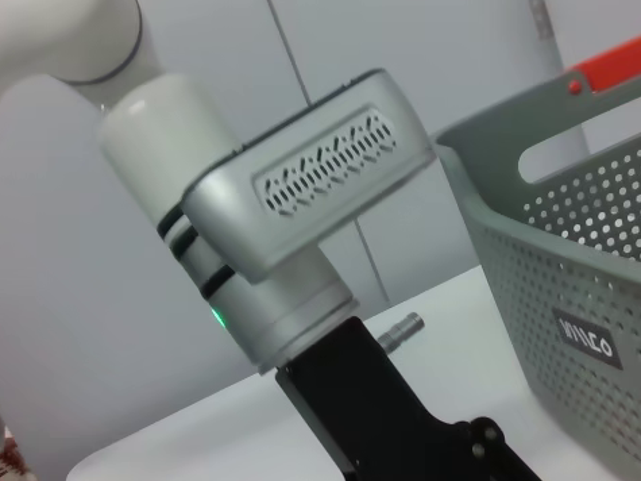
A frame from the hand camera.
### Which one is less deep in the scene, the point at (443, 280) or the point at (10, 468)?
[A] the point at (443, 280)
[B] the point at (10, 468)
A

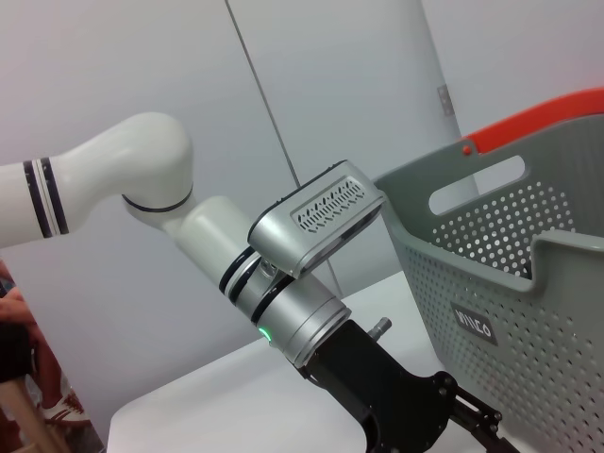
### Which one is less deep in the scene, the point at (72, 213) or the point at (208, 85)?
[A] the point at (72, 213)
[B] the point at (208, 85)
A

